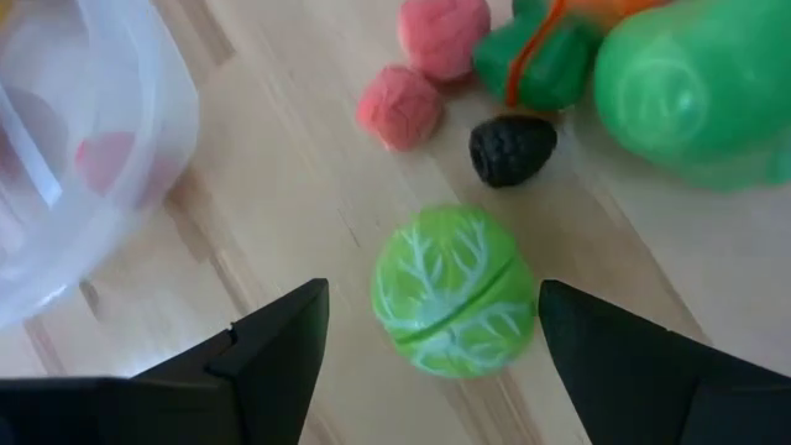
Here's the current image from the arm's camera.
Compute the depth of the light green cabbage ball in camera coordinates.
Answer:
105 mm
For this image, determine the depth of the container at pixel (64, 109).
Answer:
193 mm
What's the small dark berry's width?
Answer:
26 mm
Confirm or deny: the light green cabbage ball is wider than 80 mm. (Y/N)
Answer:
N
